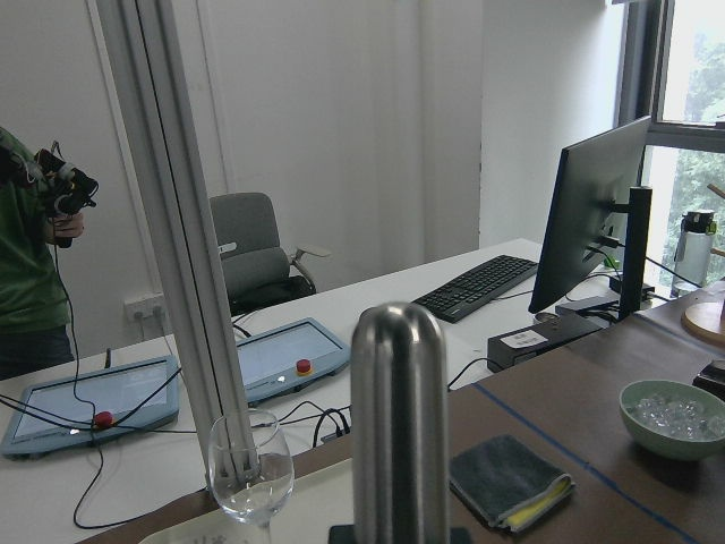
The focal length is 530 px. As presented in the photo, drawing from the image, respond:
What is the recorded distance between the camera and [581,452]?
701mm

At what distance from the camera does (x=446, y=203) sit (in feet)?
8.338

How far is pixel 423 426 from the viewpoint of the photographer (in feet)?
0.324

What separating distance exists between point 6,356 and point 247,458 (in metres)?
1.153

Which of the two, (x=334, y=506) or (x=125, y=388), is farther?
(x=125, y=388)

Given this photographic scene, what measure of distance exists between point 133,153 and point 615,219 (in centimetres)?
103.9

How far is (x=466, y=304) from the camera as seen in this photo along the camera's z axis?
132.8cm

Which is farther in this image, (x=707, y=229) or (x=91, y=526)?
(x=707, y=229)

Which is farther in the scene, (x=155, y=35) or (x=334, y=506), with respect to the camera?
(x=334, y=506)

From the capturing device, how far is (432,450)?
0.099m

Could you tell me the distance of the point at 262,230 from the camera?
2.250 m

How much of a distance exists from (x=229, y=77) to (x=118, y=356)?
1599mm

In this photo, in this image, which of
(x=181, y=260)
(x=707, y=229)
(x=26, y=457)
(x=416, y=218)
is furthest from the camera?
(x=416, y=218)

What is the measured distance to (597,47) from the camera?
2.535 m

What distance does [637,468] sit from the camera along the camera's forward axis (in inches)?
26.30

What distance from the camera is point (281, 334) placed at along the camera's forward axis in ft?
3.994

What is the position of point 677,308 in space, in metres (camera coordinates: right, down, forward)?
(0.632, 0.068, 1.056)

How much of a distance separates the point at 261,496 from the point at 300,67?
2.385 m

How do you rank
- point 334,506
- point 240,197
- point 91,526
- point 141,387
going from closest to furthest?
point 334,506
point 91,526
point 141,387
point 240,197

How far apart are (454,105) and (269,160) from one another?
3.011ft

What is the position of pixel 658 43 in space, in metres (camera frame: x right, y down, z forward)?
(1.457, -1.142, 2.585)

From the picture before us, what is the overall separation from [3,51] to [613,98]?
275.1cm

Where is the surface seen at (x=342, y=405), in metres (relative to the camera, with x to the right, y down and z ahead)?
(-0.039, 0.245, 0.995)
